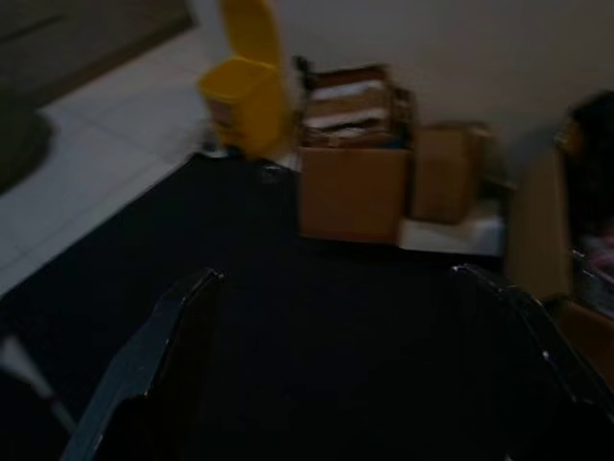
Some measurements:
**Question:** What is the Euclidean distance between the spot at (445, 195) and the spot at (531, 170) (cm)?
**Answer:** 17.6 cm

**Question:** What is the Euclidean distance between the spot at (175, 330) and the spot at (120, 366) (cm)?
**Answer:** 1.1 cm

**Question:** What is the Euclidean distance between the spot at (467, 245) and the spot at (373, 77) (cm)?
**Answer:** 45.5 cm

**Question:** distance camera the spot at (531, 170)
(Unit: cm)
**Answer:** 79.5 cm

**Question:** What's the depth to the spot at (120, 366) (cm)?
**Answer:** 6.9 cm

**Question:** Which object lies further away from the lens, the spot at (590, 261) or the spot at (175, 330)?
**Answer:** The spot at (590, 261)

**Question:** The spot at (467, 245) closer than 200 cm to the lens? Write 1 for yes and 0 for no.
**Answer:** 1

